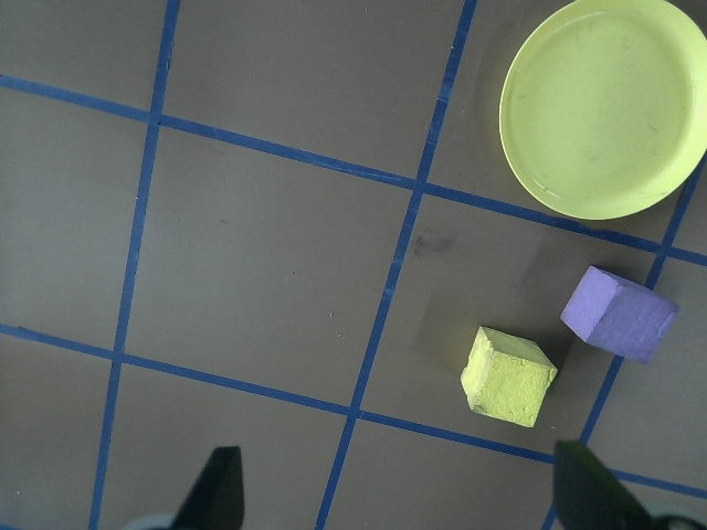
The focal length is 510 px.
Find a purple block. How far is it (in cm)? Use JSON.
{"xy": [616, 315], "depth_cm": 42.9}
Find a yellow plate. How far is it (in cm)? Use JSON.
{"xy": [604, 94], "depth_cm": 43.8}
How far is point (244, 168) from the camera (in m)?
0.461
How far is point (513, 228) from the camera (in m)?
0.471
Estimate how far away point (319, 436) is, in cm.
53.0
